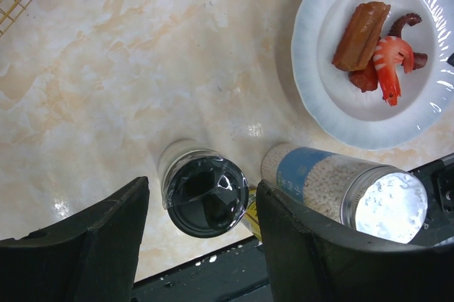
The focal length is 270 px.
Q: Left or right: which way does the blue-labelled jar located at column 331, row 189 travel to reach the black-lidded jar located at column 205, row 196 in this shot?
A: Left
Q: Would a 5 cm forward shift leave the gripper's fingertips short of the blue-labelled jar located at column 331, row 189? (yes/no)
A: No
